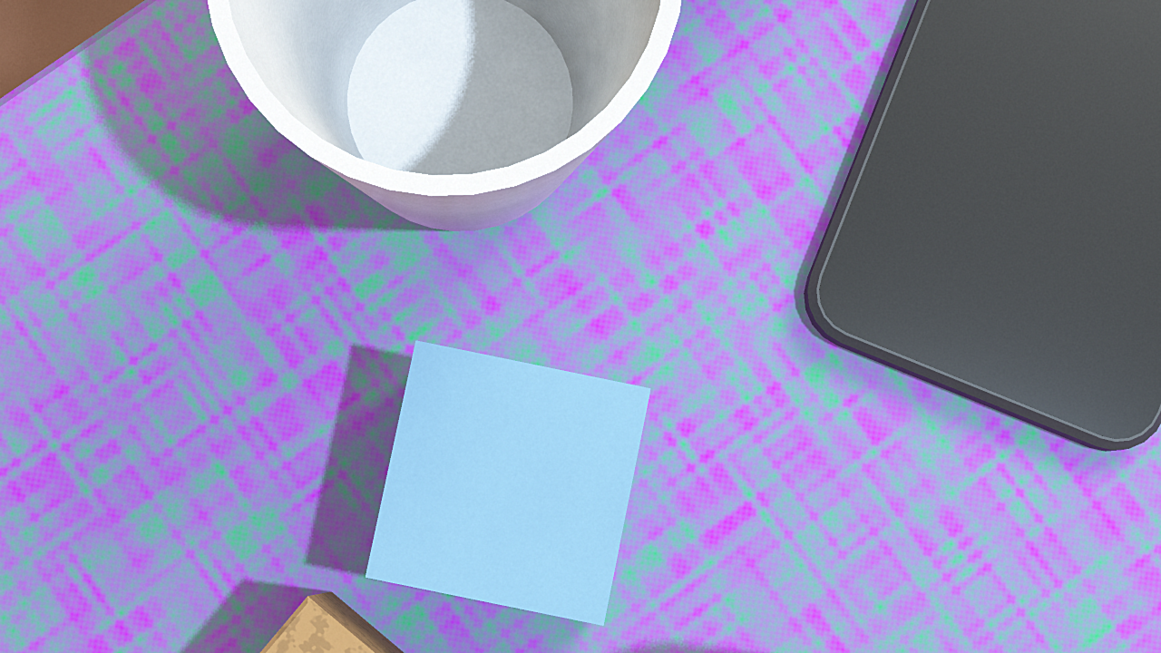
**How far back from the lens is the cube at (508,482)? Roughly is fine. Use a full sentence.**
Looking through the camera, the cube at (508,482) is about 14 inches away.

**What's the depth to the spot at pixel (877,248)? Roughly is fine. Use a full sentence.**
In this image, the depth of the spot at pixel (877,248) is roughly 15 inches.

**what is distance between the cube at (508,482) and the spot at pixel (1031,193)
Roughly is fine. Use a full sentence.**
The real-world distance between the cube at (508,482) and the spot at pixel (1031,193) is approximately 5 inches.

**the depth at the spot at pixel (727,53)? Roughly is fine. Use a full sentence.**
The image puts the spot at pixel (727,53) at a depth of 16 inches.

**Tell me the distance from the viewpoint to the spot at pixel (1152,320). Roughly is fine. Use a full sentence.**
Relative to the camera, the spot at pixel (1152,320) sits at a depth of 15 inches.

